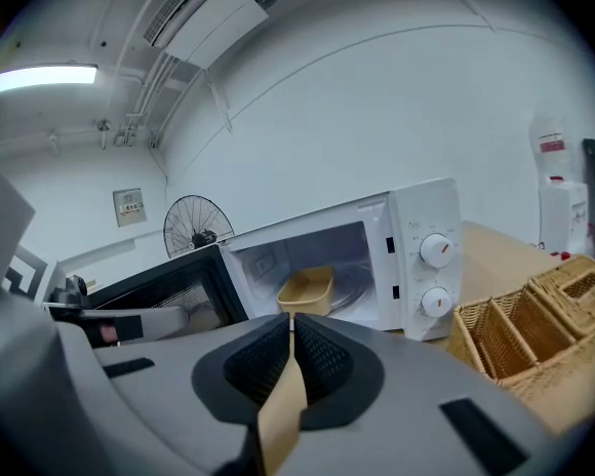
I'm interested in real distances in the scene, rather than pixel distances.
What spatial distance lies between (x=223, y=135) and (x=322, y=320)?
1909mm

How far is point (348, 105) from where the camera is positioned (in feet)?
2.767

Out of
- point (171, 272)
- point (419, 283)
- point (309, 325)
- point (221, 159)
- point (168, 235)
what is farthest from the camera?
point (221, 159)

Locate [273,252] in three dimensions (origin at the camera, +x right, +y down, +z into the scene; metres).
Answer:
(-0.085, 0.052, 0.538)

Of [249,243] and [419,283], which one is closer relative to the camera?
[419,283]

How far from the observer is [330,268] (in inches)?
15.87

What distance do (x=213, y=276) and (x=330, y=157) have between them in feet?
3.283

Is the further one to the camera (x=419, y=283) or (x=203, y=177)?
(x=203, y=177)

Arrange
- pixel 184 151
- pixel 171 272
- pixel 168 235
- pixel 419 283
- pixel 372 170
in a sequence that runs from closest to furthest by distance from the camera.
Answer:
pixel 419 283
pixel 171 272
pixel 372 170
pixel 168 235
pixel 184 151

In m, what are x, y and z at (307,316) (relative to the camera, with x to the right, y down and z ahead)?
(0.007, 0.054, 0.099)

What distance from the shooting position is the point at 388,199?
0.621 ft

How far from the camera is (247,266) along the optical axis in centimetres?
39.7

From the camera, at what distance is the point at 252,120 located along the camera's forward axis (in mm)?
1201

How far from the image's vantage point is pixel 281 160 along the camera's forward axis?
1.131 meters

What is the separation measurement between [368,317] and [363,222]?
0.176 m

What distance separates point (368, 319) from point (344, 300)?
8.2 centimetres

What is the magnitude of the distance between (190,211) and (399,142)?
5.252 feet

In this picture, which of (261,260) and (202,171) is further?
(202,171)

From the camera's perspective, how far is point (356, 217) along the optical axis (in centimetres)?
21.4

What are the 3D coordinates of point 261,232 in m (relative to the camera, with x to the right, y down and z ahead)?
(-0.067, -0.011, 0.279)

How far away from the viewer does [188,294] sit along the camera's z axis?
255 mm

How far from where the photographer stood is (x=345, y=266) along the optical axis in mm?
493

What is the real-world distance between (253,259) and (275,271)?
0.112 metres
